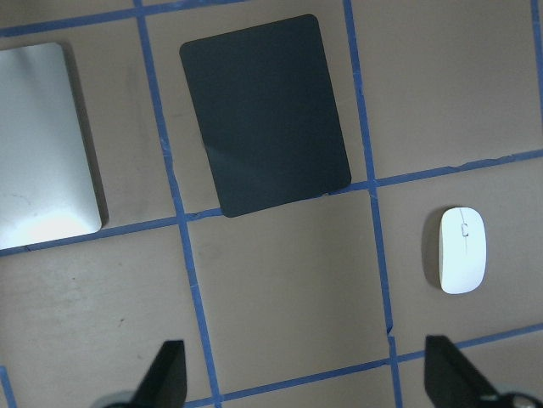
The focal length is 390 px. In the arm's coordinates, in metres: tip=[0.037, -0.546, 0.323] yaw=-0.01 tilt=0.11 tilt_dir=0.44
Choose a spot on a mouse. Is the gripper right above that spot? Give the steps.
Mouse: pixel (462, 237)
Spot straight below the gripper: (258, 234)
Gap right in the image ≈ 0.254 m
Gap up in the image ≈ -0.011 m
Image right, in the arm's axes = (cos(yaw), sin(yaw)) = (cos(-0.01), sin(-0.01)) = (1.000, -0.010)
Image up, in the arm's axes = (-sin(yaw), cos(yaw)) = (0.010, 1.000)
Move = gap right * image right + gap up * image up = 0.254 * (1.000, -0.010) + (-0.011) * (0.010, 1.000) = (0.254, -0.014) m
New position = tip + move = (0.037, -0.546) + (0.254, -0.014) = (0.291, -0.560) m
Length of the move = sqrt(0.254^2 + (-0.014)^2) = 0.254 m
Lined up (within 0.02 m)? 0.254 >= 0.02, so no
